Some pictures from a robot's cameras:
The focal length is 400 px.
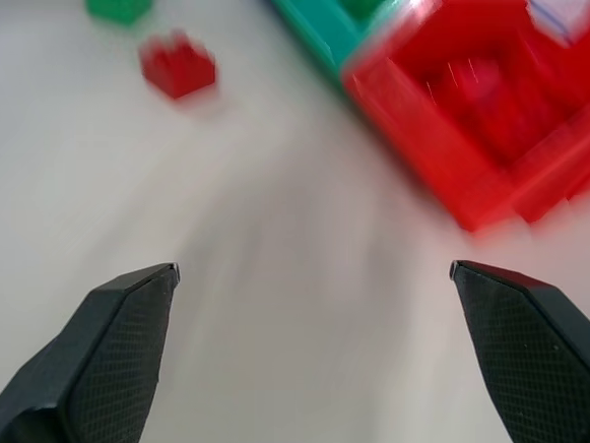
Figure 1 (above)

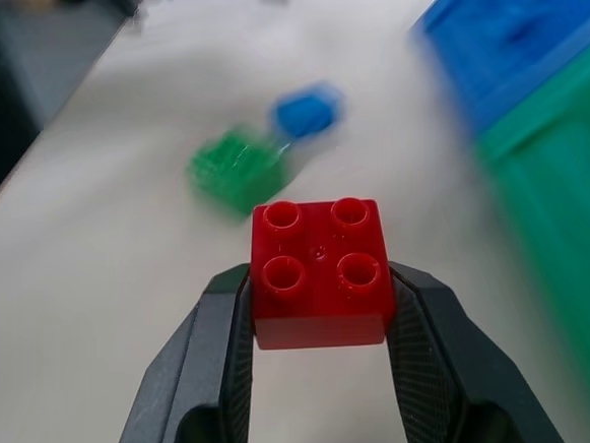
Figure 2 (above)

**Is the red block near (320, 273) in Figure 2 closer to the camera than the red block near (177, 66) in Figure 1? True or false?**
True.

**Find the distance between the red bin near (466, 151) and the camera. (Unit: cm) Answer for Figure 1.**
19.1 centimeters.

